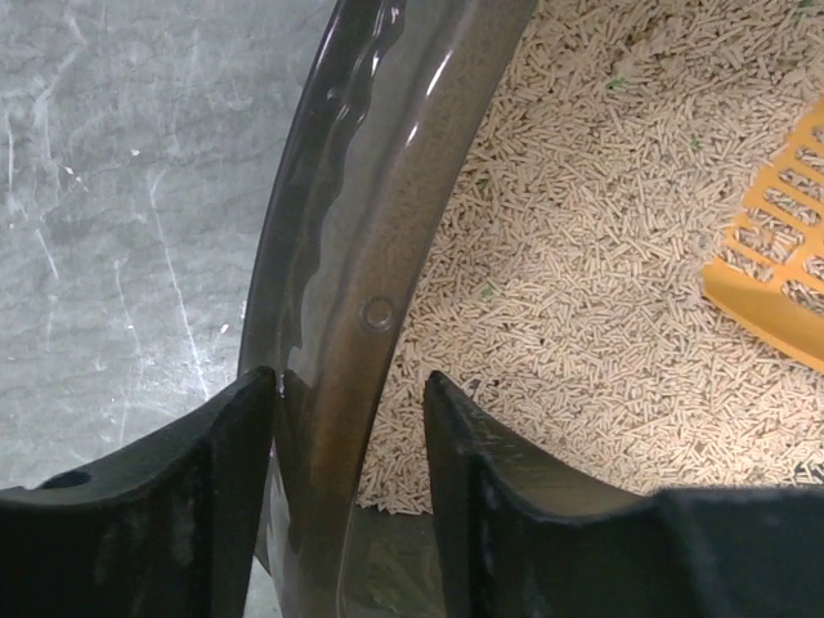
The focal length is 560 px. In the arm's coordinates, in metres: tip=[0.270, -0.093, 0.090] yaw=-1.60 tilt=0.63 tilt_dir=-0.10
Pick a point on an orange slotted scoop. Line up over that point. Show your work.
Orange slotted scoop: at (811, 276)
Where the gripper would land: (349, 377)
Error right in the image ≈ 0.183 m
Error up in the image ≈ 0.015 m
Image right, in the arm's axes = (cos(yaw), sin(yaw)) = (cos(-1.60), sin(-1.60)) = (-0.029, -1.000)
Image up, in the arm's axes = (-sin(yaw), cos(yaw)) = (1.000, -0.029)
Move = error right * image right + error up * image up = 0.183 * (-0.029, -1.000) + 0.015 * (1.000, -0.029) = (0.010, -0.183) m
Goal = tip + move = (0.270, -0.093) + (0.010, -0.183) = (0.280, -0.276) m
Length of the move = sqrt(0.010^2 + (-0.183)^2) = 0.183 m
Lined up before moving (within 0.02 m)? 0.183 >= 0.02, so no
